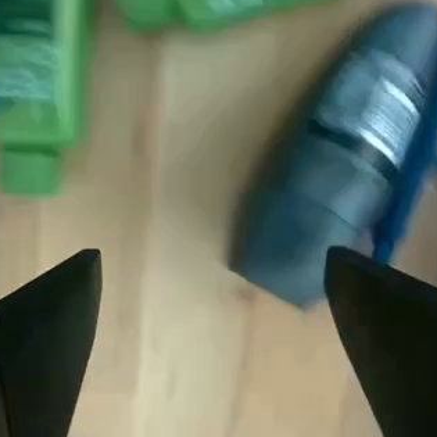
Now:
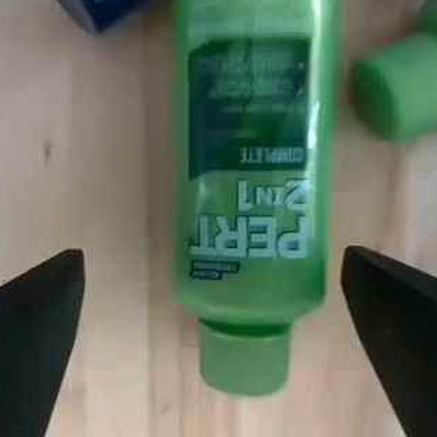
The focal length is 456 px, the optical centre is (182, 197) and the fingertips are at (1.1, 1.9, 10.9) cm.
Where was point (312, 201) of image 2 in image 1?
[65, 63]
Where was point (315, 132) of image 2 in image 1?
[62, 14]
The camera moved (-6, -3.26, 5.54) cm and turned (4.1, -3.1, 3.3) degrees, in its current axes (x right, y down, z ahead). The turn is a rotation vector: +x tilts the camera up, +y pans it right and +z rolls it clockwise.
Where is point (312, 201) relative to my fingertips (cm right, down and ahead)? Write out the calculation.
Same point in image 1: (65, 63)
Lens distortion: small
Without the rotation = (65, 63) rotated by (-4.1, 3.1, -3.3) degrees = (86, 105)
Disparity in x = 86 - 312 = -226 px
Pixels from centre = 86 - 182 = -96 px
Depth = (focal length × move right - pixels from centre × move ahead) / disparity = (456 × (-6) - (-96) × 5.54) / (-226) = (-2736 - (-531.84)) / (-226) = -2204.16 / (-226) = 9.8 cm
Right of the camera = (x - centre x) × depth / focal length = (312 - 182) × 9.8 / 456 = 2.8 cm
Down from the camera = (y - centre y) × depth / focal length = (201 - 197) × 9.8 / 456 = 0.1 cm
Offset = (right, down, depth) - fingertips = (2.8, 0.1, 9.8) - (1.1, 1.9, 10.9) = (1.7, -1.8, -1.1) cm
Between the fingers? no
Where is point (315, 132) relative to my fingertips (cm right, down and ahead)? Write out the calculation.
Same point in image 1: (62, 14)
Lens distortion: small
Without the rotation = (62, 14) rotated by (-4.1, 3.1, -3.3) degrees = (82, 59)
Disparity in x = 82 - 315 = -233 px
Pixels from centre = 82 - 182 = -100 px
Depth = (focal length × move right - pixels from centre × move ahead) / disparity = (456 × (-6) - (-100) × 5.54) / (-233) = (-2736 - (-554)) / (-233) = -2182 / (-233) = 9.4 cm
Right of the camera = (x - centre x) × depth / focal length = (315 - 182) × 9.4 / 456 = 2.7 cm
Down from the camera = (y - centre y) × depth / focal length = (132 - 197) × 9.4 / 456 = -1.3 cm
Offset = (right, down, depth) - fingertips = (2.7, -1.3, 9.4) - (1.1, 1.9, 10.9) = (1.6, -3.2, -1.5) cm
Between the fingers? no
